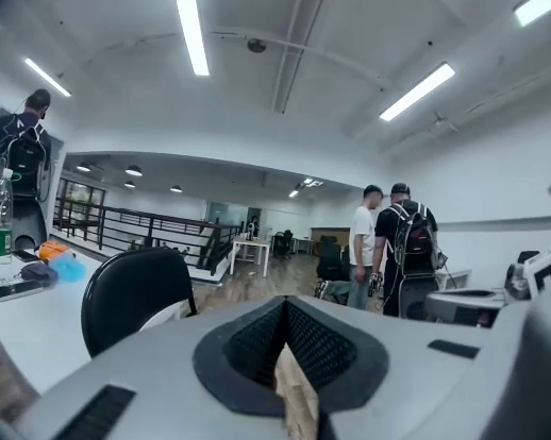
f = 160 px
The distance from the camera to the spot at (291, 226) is 5.84 m.
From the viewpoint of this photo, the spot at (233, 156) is 2.88 m away.
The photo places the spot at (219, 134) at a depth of 2.85 m.
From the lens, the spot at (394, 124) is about 2.40 m away.
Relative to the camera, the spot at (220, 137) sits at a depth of 2.85 m.
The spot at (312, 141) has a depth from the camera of 3.06 m.
